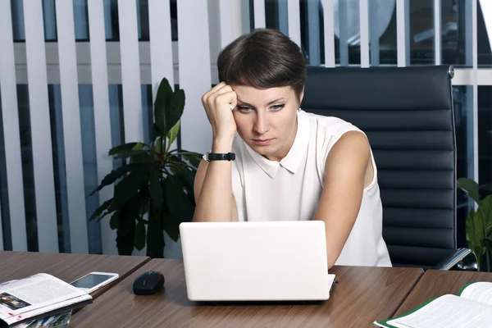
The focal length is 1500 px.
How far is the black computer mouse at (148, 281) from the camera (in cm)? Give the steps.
Endpoints: (133, 283), (164, 283)
True size ~ 8.2 cm
Apparent size = 164 - 133 = 31 px
Depth = focal length * true size / apparent size = 1500 * 8.2 / 31 = 396.8 cm
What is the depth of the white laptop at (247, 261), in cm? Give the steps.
Endpoints: (183, 263), (327, 261)
True size ~ 36.4 cm
Apparent size = sqrt((327 - 183)**2 + (263 - 261)**2) = 144 px
Depth = focal length * true size / apparent size = 1500 * 36.4 / 144 = 379.2 cm
